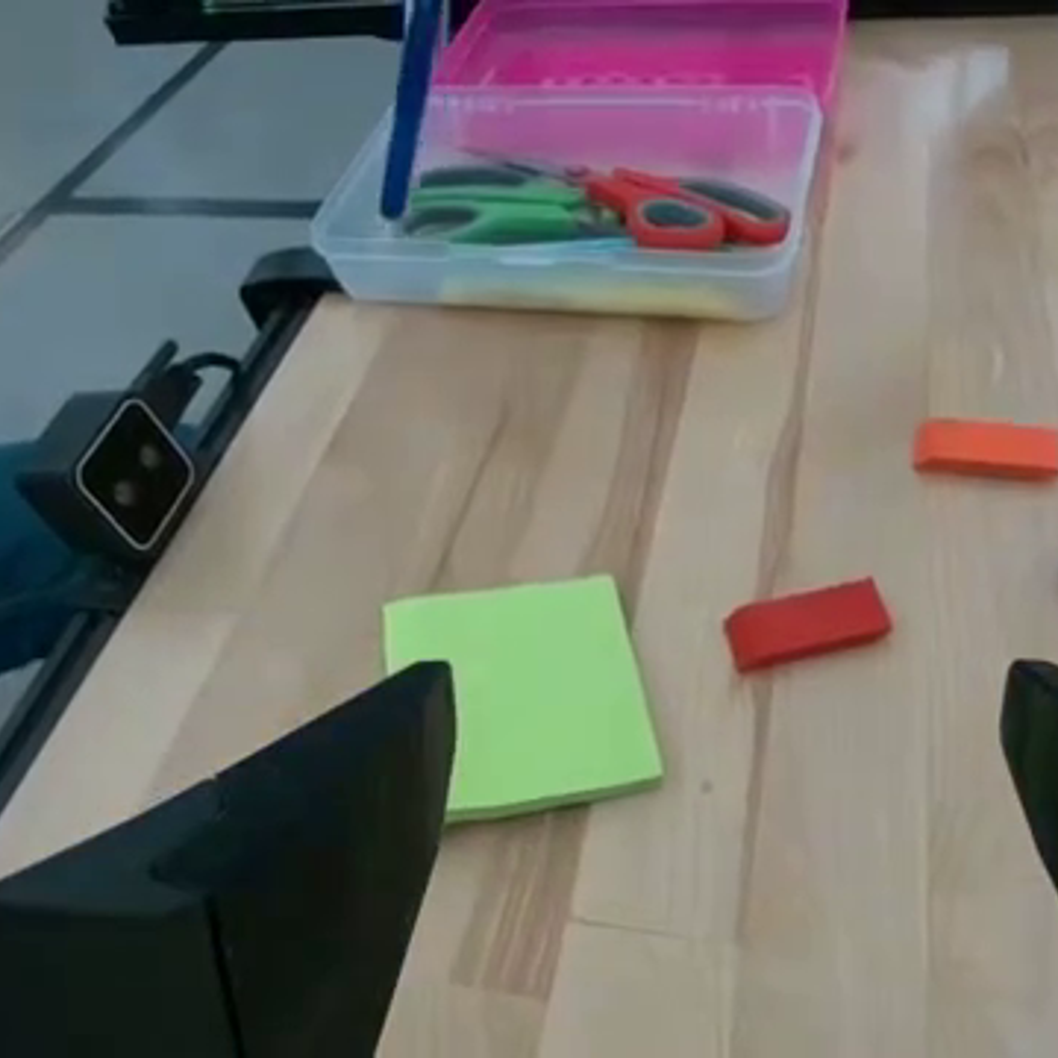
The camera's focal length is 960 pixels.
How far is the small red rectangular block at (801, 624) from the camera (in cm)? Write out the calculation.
Real size ≈ 5.0 cm
Edges: (728, 642), (883, 605)
Size in the image = sqrt((883 - 728)^2 + (642 - 605)^2) = 159 px
Distance = focal length * real size / size in the image = 960 * 5.0 / 159 = 30.2 cm
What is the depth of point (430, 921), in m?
0.259
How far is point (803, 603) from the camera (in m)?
0.304
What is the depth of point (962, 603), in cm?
30.3
